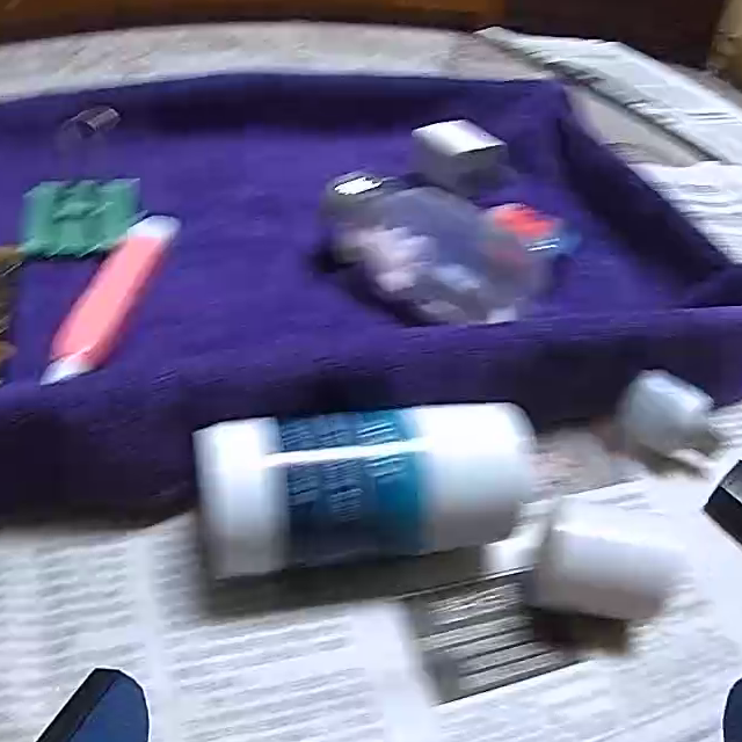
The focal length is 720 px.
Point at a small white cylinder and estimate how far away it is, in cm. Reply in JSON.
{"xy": [606, 562], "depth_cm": 16.2}
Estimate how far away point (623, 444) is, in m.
0.228
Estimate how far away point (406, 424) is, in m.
0.164
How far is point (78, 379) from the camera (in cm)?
14.9
